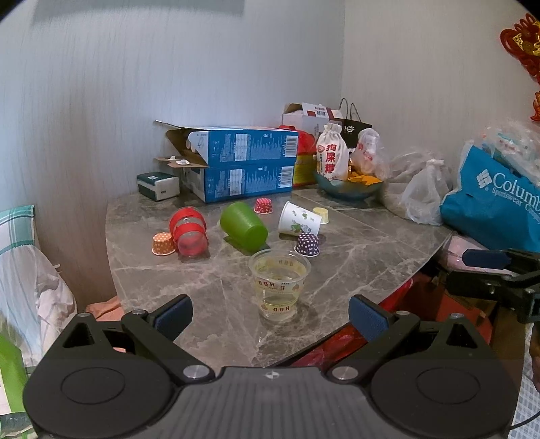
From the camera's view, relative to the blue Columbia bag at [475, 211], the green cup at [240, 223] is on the left.
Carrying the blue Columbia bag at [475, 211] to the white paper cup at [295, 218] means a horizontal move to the left in the frame.
